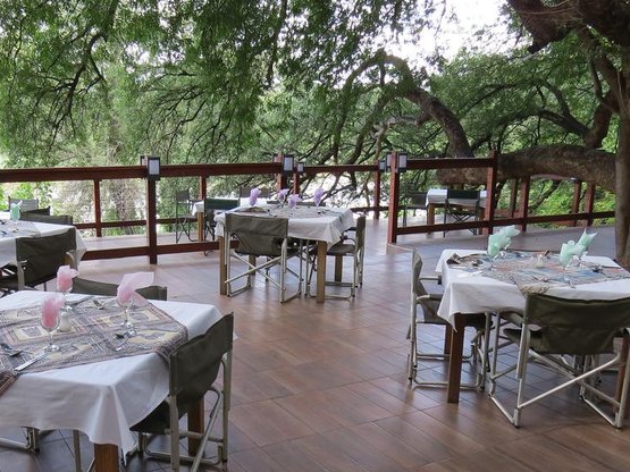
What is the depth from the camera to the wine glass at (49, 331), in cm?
237.7
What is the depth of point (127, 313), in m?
2.633
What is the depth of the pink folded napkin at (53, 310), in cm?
237.3
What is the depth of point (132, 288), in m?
2.541
